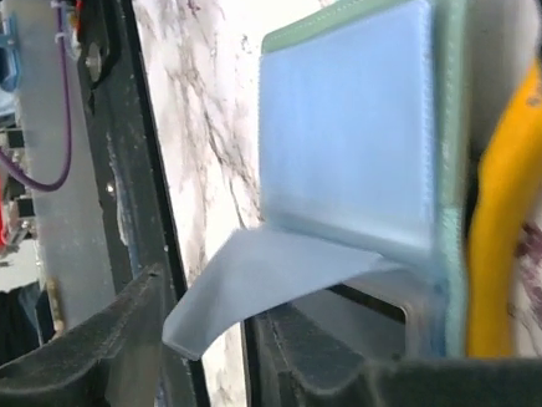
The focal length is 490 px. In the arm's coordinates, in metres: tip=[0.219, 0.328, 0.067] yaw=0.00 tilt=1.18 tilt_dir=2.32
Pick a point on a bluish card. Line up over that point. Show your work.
Bluish card: at (285, 273)
Going straight down, the gripper lands at: (339, 255)
Offset right in the image ≈ 0.018 m (measured parallel to the ground, though from here the point appears left of the landing spot)
Offset up in the image ≈ 0.003 m
Image right, in the arm's axes = (cos(yaw), sin(yaw)) = (cos(0.00), sin(0.00)) = (1.000, 0.000)
Image up, in the arm's axes = (-sin(yaw), cos(yaw)) = (0.000, 1.000)
Move = offset right × image right + offset up × image up = 0.018 × (1.000, 0.000) + 0.003 × (0.000, 1.000) = (0.018, 0.003) m
Goal = tip + move = (0.219, 0.328) + (0.018, 0.003) = (0.237, 0.331) m
Length of the move = √(0.018² + 0.003²) = 0.018 m
Already lined up (within 0.02 m)? 0.018 < 0.02, so yes
